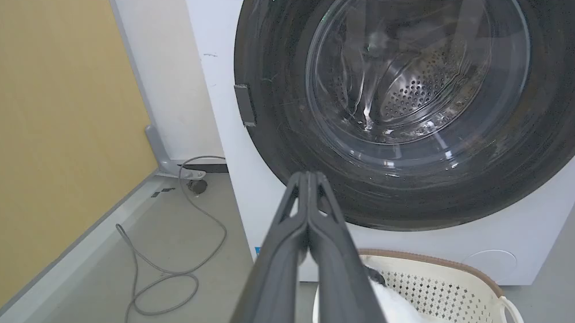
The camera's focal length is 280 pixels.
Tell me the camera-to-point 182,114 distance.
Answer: about 42.8 inches
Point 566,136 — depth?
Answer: about 13.3 inches
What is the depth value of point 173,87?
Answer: about 40.8 inches
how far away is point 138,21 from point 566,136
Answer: about 44.6 inches
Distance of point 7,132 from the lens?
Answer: about 25.8 inches
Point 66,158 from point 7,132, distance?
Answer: about 6.2 inches
